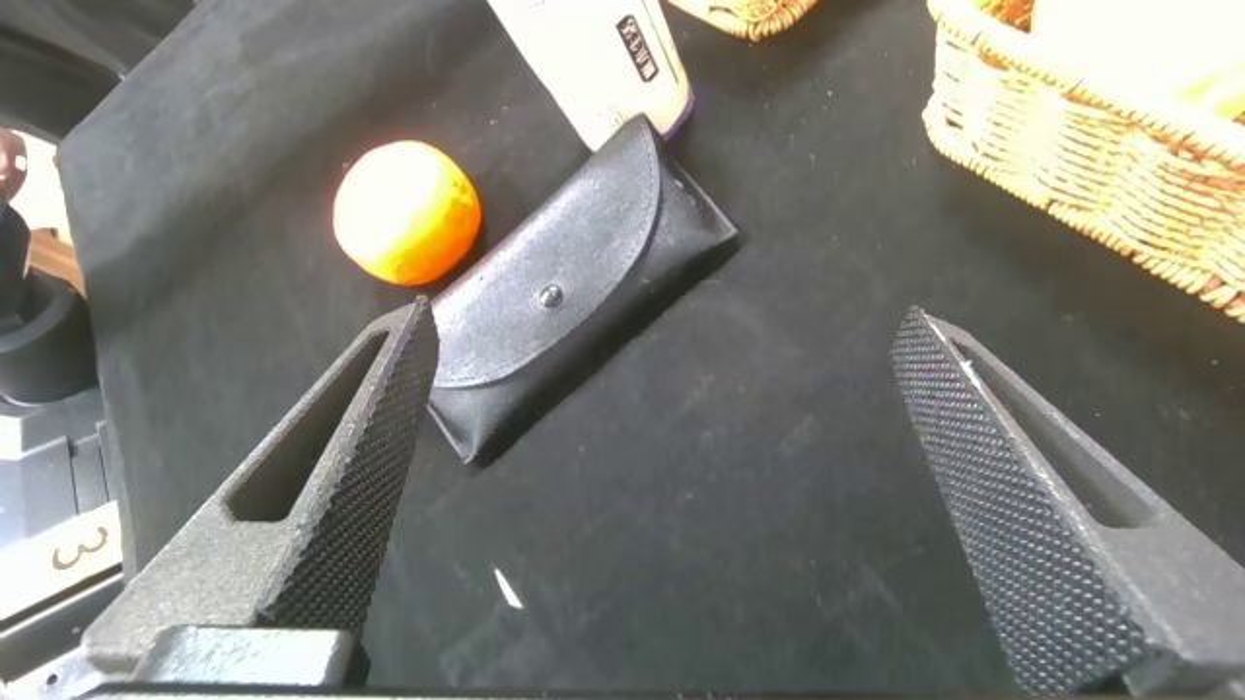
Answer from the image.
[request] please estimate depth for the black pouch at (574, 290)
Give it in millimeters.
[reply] 274 millimeters
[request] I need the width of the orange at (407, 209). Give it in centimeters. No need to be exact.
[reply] 7 centimeters
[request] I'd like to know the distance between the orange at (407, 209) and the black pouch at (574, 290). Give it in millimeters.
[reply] 105 millimeters
